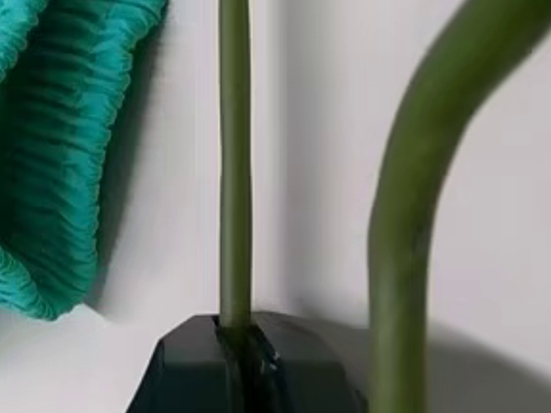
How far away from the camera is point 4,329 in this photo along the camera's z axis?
0.468 ft

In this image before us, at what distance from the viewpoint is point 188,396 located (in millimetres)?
69

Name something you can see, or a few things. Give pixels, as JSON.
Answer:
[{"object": "wire", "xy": [230, 96]}]

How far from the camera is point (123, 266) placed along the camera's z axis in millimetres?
120

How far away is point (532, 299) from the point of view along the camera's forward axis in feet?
0.272

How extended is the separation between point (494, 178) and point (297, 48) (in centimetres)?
3.2

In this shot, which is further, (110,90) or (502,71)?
(110,90)

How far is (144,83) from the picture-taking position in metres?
0.118

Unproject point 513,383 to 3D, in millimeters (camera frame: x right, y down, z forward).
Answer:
(25, 19, 84)

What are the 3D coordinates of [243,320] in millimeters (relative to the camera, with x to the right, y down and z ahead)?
(-4, 13, 85)

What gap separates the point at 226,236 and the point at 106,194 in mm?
43

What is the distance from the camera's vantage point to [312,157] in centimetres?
10.1

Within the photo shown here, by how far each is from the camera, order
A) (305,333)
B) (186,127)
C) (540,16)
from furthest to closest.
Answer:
(186,127)
(305,333)
(540,16)

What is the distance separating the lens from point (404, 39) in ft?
0.306

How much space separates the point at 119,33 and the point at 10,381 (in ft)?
0.240

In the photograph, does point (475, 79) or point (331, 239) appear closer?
point (475, 79)

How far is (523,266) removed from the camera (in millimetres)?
83
